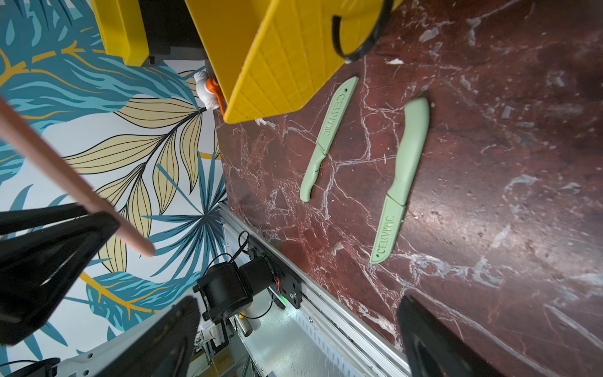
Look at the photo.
The side-to-side move that centers the gripper on the stowed green knife at column 342, row 96 is 5 centimeters right.
Per the wrist feed, pointing the jaws at the stowed green knife at column 342, row 96 needs a move up.
In the pointing direction, the distance still to close between the jaws and the stowed green knife at column 342, row 96 is 18 centimeters.
